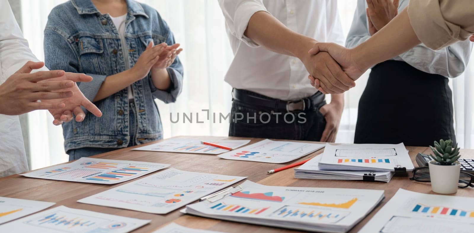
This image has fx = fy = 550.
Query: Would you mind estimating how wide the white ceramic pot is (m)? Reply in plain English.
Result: 0.072 m, roughly.
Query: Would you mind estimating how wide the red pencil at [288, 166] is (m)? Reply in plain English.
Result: 0.007 m, roughly.
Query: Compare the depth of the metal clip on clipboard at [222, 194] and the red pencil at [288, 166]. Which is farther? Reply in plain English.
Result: The farther one is the red pencil.
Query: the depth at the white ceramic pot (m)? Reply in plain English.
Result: I'd estimate 1.111 m.
